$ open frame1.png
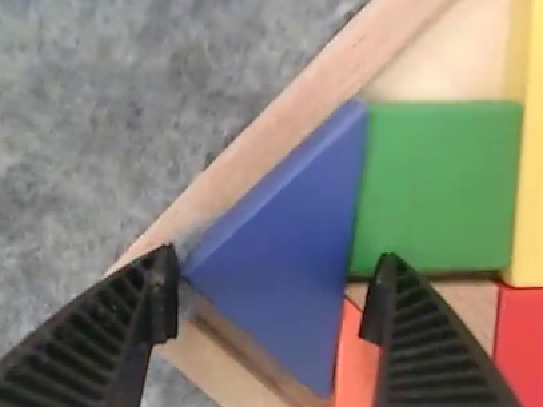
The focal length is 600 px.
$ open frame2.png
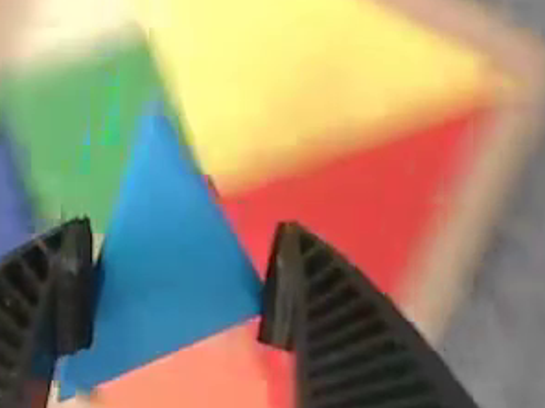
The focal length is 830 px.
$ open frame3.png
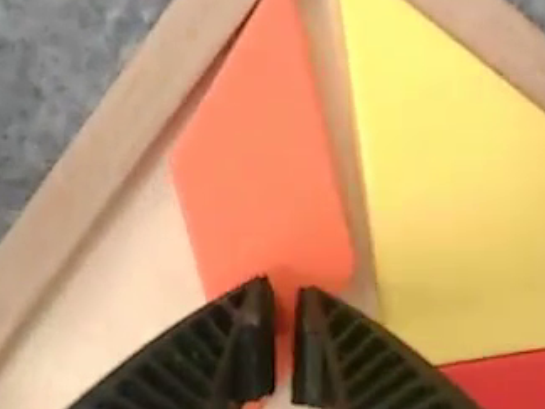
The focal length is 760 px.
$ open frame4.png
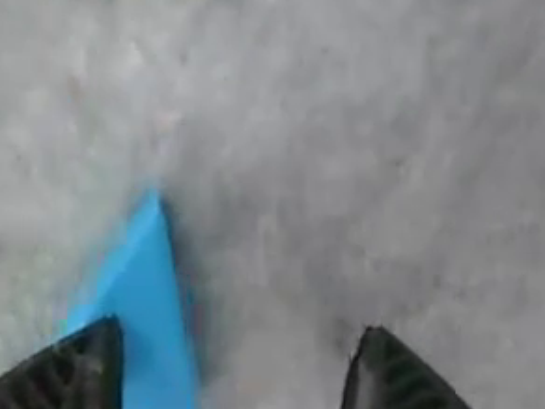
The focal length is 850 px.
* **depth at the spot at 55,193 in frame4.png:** 11.9 centimetres
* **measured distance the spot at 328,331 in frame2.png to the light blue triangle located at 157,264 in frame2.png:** 3.2 centimetres
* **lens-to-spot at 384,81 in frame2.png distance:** 18.9 centimetres
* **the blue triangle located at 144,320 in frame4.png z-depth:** 12.3 centimetres
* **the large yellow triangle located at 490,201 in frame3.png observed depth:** 13.0 centimetres
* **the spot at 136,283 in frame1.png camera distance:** 11.5 centimetres
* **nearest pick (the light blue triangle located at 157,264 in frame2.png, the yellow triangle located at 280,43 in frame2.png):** The light blue triangle
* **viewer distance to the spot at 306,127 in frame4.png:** 12.2 centimetres
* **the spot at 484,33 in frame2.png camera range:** 19.2 centimetres
